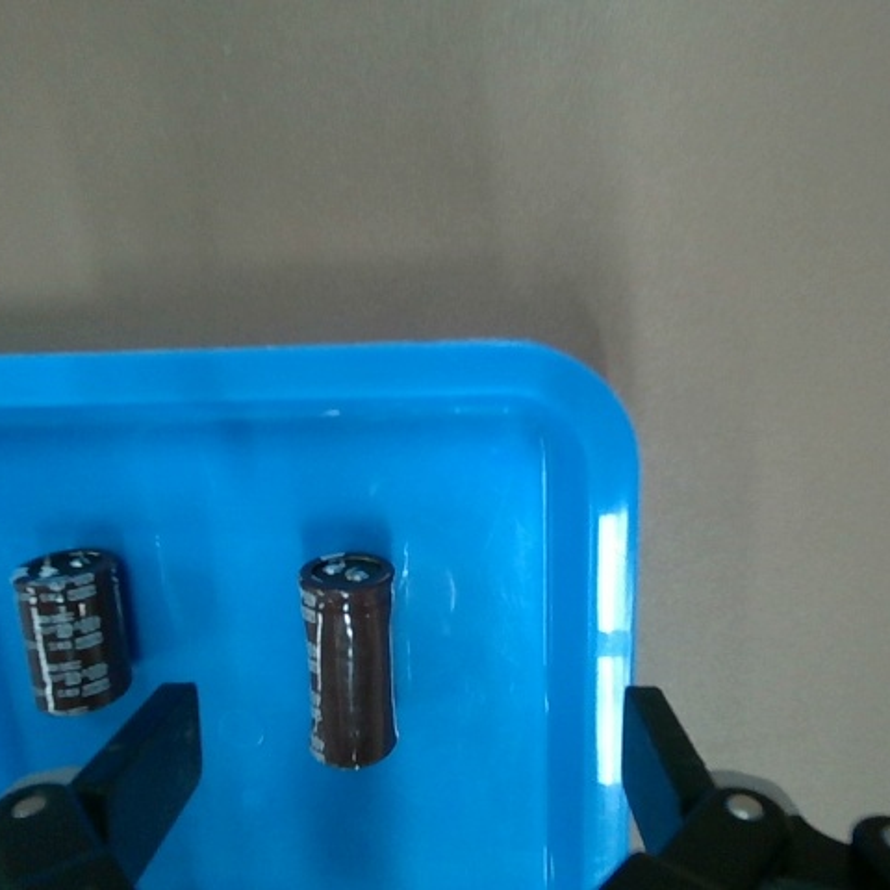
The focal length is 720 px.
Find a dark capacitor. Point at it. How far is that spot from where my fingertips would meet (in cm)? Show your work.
Where the fingertips would meet: pixel (411, 724), depth: about 16.4 cm
Dark capacitor: pixel (349, 659), depth: about 20.8 cm
Ahead = object depth - fingertip depth = 20.8 - 16.4 = 4.4 cm
Right of the fingertips: about -2.1 cm
Down from the fingertips: about -0.2 cm
Distance = sqrt(ahead^2 + right^2 + down^2) = sqrt(4.4^2 + (-2.1)^2 + (-0.2)^2) = 4.9 cm
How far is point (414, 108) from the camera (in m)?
0.204
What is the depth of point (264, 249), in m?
0.216
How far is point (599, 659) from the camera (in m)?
0.208
